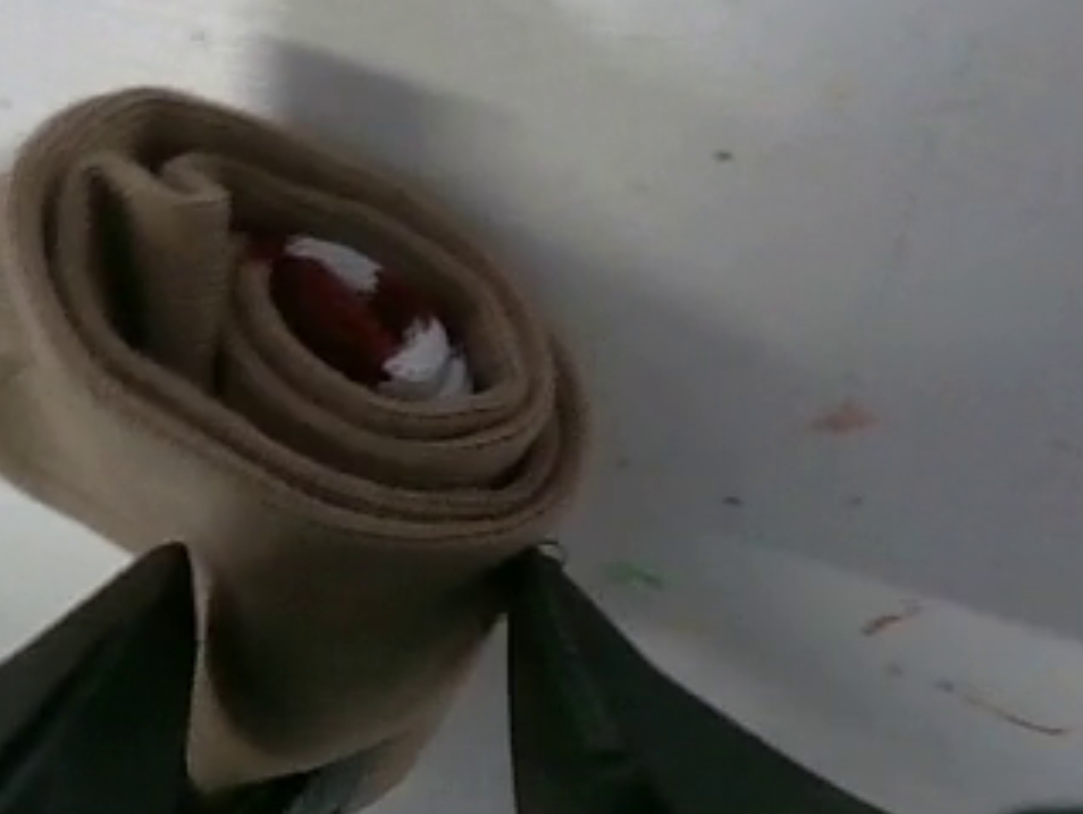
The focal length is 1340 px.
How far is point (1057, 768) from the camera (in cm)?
14.8
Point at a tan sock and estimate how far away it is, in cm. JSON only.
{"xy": [233, 369], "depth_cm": 12.4}
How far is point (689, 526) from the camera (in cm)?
15.4
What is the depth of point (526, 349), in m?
0.135
